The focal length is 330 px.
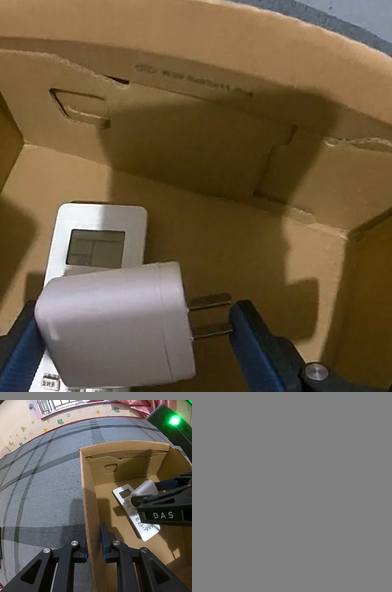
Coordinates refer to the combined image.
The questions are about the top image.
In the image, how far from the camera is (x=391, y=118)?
0.291ft

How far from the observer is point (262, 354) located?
0.280 ft

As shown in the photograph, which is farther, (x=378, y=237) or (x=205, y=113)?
(x=378, y=237)

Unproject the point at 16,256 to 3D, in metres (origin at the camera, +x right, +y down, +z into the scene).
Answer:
(-0.096, 0.032, 0.158)

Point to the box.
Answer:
(201, 23)

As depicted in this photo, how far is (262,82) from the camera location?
95mm

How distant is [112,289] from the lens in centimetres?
9.8

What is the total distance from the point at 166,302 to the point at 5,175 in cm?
13.3

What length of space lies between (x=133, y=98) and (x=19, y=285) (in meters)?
0.113

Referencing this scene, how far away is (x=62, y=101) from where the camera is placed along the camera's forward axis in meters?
0.134

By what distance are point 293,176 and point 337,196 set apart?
0.083 feet

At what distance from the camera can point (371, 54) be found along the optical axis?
0.244ft

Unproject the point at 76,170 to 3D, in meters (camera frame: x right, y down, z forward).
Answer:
(-0.066, -0.015, 0.177)

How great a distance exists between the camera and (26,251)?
159mm

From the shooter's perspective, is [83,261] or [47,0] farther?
[83,261]

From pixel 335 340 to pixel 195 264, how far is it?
0.085 metres

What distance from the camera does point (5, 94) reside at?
0.135 metres

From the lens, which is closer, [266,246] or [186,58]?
[186,58]
